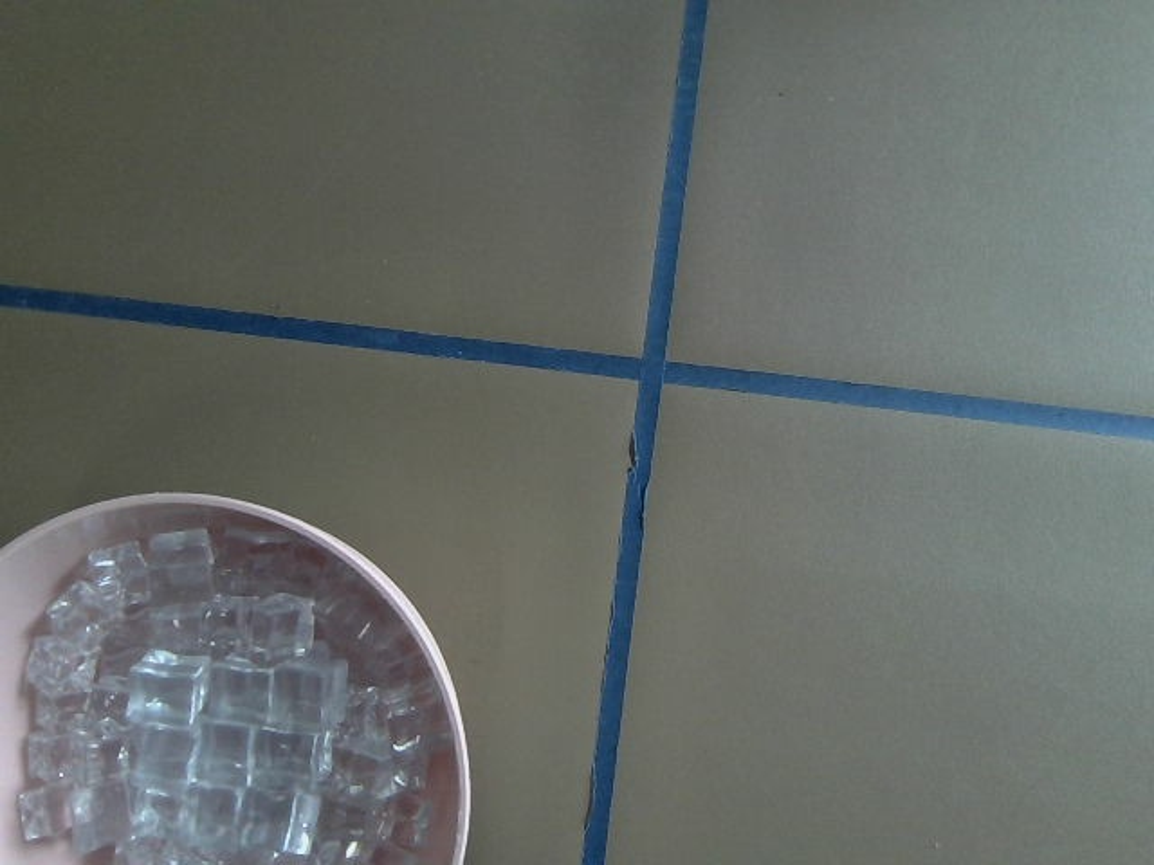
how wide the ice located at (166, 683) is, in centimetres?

It measures about 2.9cm.

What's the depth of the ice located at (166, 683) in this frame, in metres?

Roughly 0.317m from the viewpoint.

